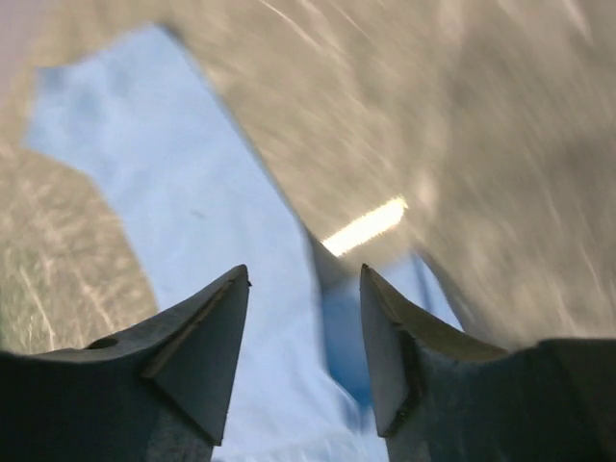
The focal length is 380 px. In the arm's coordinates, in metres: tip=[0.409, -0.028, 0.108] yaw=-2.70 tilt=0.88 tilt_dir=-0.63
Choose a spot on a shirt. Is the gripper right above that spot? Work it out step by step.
Shirt: at (174, 192)
Spot straight below the gripper: (386, 242)
Gap right in the image ≈ -0.183 m
Gap up in the image ≈ 0.027 m
Image right, in the arm's axes = (cos(yaw), sin(yaw)) = (cos(-2.70), sin(-2.70)) = (-0.904, -0.427)
Image up, in the arm's axes = (-sin(yaw), cos(yaw)) = (0.427, -0.904)
Move = gap right · image right + gap up · image up = -0.183 · (-0.904, -0.427) + 0.027 · (0.427, -0.904) = (0.177, 0.054) m
New position = tip + move = (0.409, -0.028) + (0.177, 0.054) = (0.586, 0.026) m
Distance to move = √(0.177² + 0.054²) = 0.185 m
Lined up (within 0.02 m)? 0.185 ≥ 0.02, so no
